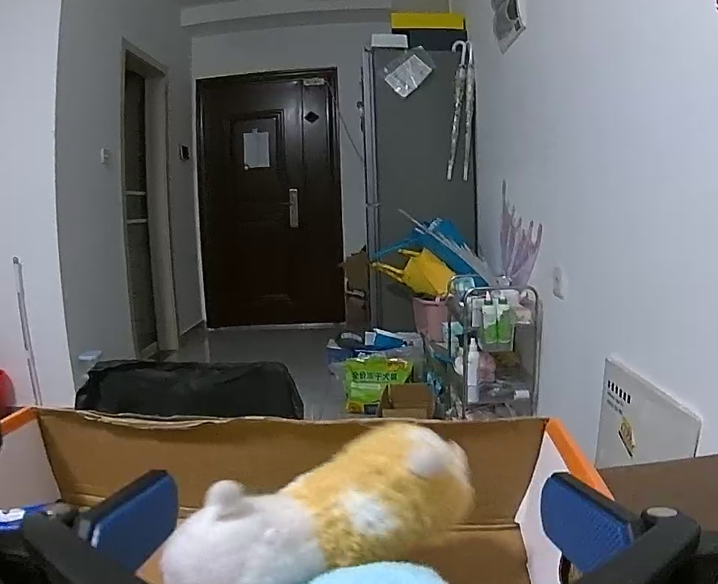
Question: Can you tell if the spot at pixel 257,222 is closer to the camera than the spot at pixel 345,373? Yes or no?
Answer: No

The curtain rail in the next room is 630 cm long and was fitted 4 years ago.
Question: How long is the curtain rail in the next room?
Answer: 630 cm

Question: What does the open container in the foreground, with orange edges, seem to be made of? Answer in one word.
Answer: Cardboard

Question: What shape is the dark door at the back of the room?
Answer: A tall rectangle

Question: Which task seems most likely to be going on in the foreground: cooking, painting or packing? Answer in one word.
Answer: Packing

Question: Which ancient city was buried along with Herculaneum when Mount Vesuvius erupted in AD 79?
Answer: Pompeii was buried by the eruption of Mount Vesuvius.

